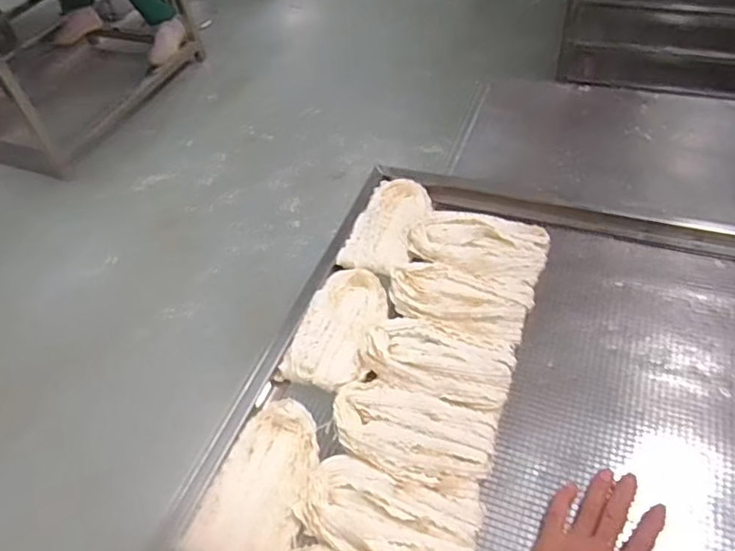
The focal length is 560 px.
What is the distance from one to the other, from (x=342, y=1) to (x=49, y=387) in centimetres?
192.1

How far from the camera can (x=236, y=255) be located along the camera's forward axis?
5.292 feet

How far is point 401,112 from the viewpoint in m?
1.874

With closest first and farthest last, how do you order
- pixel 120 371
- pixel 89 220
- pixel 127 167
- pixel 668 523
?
pixel 668 523
pixel 120 371
pixel 89 220
pixel 127 167

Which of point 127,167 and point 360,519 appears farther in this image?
point 127,167

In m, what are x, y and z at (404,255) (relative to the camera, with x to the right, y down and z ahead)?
(0.046, -0.025, 0.693)

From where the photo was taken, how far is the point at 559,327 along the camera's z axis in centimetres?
61.3

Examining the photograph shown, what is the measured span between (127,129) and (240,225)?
0.718 m

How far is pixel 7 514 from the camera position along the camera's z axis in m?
1.168

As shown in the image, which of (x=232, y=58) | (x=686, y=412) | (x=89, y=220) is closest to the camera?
(x=686, y=412)

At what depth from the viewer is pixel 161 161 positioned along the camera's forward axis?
74.59 inches

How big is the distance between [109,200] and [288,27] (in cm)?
118.6

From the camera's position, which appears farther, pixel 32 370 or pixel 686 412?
pixel 32 370

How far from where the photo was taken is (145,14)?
2.326m

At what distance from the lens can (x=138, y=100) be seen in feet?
7.128

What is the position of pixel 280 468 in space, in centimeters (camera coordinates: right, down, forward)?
(-8.2, 18.1, 52.5)

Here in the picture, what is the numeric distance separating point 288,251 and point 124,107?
1.056 m

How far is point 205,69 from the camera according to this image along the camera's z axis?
2.295 m

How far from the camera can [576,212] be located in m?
0.722

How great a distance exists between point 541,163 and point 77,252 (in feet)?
4.566

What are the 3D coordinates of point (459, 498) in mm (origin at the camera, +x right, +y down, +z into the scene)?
(82, 198, 497)

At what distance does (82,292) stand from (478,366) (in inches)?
53.89

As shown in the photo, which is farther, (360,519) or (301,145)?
(301,145)
